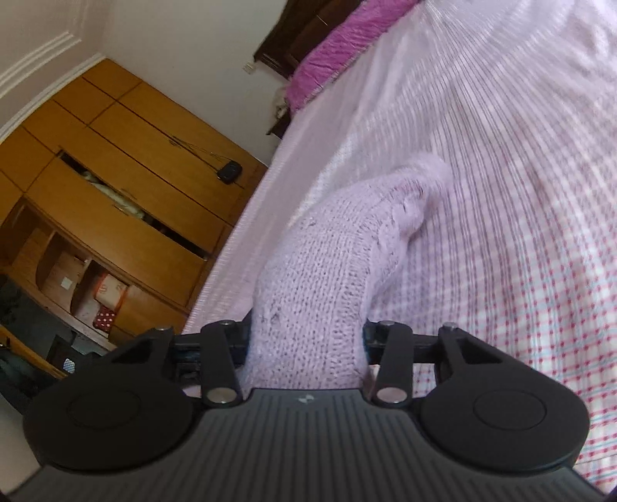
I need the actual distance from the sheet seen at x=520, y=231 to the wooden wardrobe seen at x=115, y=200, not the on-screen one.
7.4 feet
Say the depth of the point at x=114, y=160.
6.0 feet
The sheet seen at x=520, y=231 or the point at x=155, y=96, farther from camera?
The point at x=155, y=96
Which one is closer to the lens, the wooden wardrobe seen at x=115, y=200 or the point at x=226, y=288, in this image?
The point at x=226, y=288
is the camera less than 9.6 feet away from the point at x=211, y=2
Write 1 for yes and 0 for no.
1
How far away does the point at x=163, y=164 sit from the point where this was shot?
6.9 feet
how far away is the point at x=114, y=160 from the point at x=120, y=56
4.1 feet
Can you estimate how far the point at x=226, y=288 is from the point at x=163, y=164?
6.3 feet
